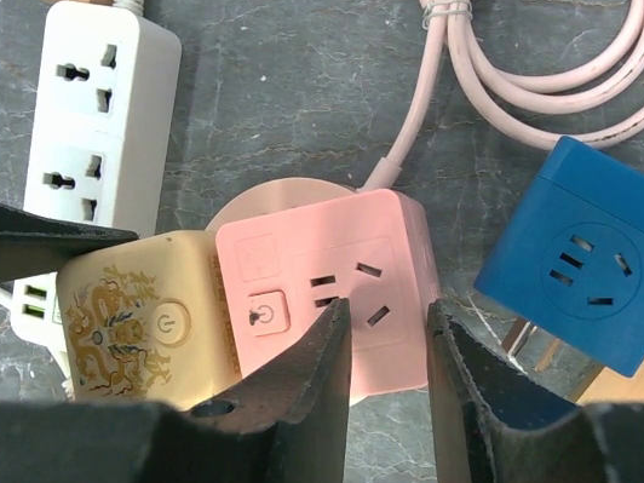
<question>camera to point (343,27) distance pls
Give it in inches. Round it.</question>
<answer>I'd estimate 9 inches.</answer>
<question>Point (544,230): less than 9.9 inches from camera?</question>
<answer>Yes</answer>
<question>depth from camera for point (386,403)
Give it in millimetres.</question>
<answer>Its depth is about 241 millimetres.</answer>
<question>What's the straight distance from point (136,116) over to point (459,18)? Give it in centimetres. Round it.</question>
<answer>Approximately 15 centimetres.</answer>
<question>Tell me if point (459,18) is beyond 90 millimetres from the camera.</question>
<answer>Yes</answer>
